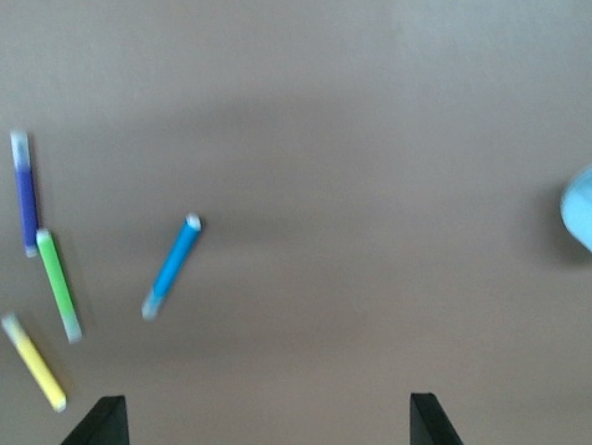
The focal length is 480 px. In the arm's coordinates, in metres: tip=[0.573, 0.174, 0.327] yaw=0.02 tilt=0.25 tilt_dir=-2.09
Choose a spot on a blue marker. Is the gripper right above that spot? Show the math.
Blue marker: at (170, 265)
Where the gripper would land: (329, 179)
Error right in the image ≈ -0.169 m
Error up in the image ≈ -0.095 m
Image right, in the arm's axes = (cos(yaw), sin(yaw)) = (cos(0.02), sin(0.02)) = (1.000, 0.020)
Image up, in the arm's axes = (-sin(yaw), cos(yaw)) = (-0.020, 1.000)
Move = error right × image right + error up × image up = -0.169 × (1.000, 0.020) + (-0.095) × (-0.020, 1.000) = (-0.167, -0.098) m
Target = tip + move = (0.573, 0.174) + (-0.167, -0.098) = (0.406, 0.076) m
Length of the move = √((-0.167)² + (-0.098)²) = 0.194 m
Lined up (within 0.02 m)? 0.194 ≥ 0.02, so no
